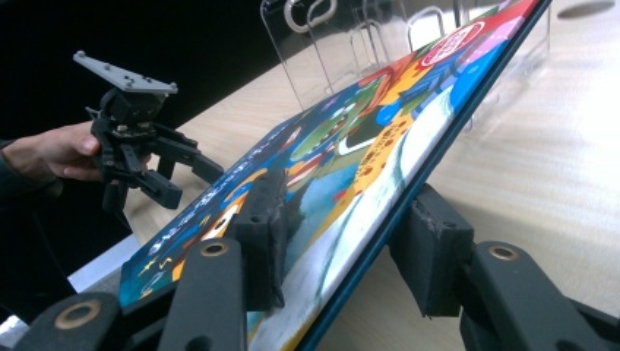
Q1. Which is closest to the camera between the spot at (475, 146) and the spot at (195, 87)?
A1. spot at (475, 146)

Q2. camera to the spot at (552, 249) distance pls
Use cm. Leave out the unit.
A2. 16.5

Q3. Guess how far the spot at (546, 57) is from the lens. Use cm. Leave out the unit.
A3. 31.2

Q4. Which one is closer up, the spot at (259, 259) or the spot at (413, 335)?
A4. spot at (259, 259)

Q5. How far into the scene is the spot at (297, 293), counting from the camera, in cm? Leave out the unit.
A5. 7.5

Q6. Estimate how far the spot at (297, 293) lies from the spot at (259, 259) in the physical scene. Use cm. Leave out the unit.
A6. 1.2

